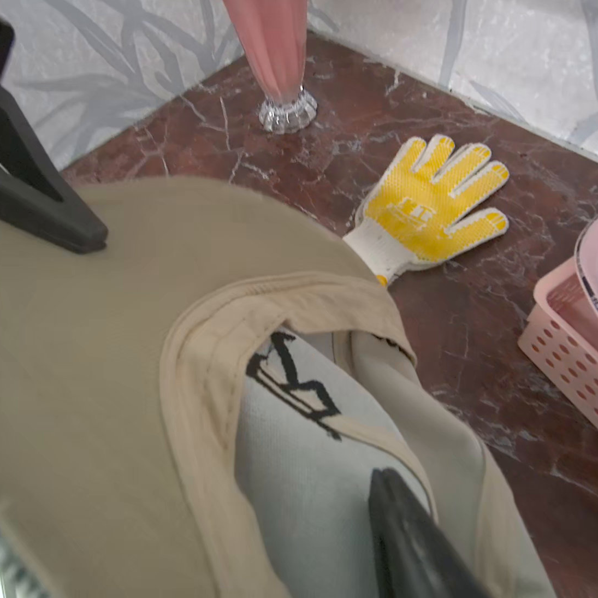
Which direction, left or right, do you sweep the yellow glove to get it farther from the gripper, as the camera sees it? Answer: right
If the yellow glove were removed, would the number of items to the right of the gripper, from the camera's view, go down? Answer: yes
